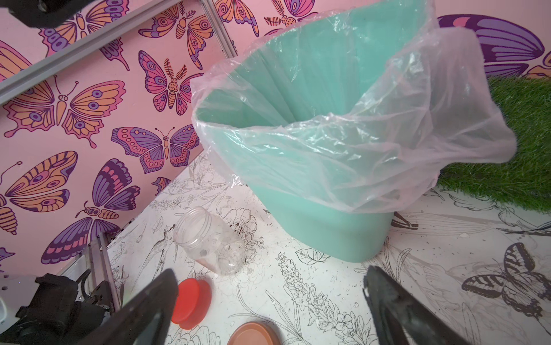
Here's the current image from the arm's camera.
Tell me the distance between the camera and the spot at x=189, y=12. Report lengths in centimeters. Answer in a sentence.
It's roughly 65.1 cm from the lens.

distance from camera to the spot at x=390, y=71 in centimeters? Tell me briefly.
Looks like 11.3 cm.

What depth would a depth sensor at the camera report for the spot at x=279, y=91 in centimeters? Tell me briefly.
Estimated at 31.8 cm.

